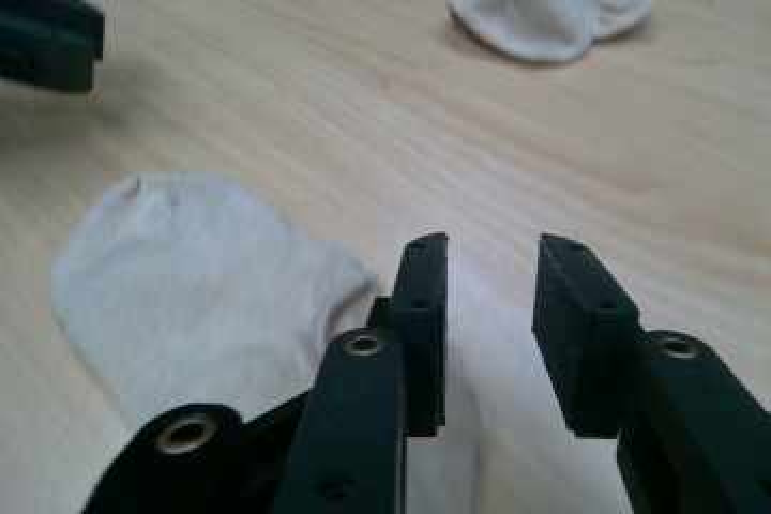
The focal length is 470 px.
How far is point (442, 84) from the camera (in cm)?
23.0
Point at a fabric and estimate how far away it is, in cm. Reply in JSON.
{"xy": [200, 292], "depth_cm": 16.6}
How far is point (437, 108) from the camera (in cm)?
22.0
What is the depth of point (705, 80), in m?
0.228
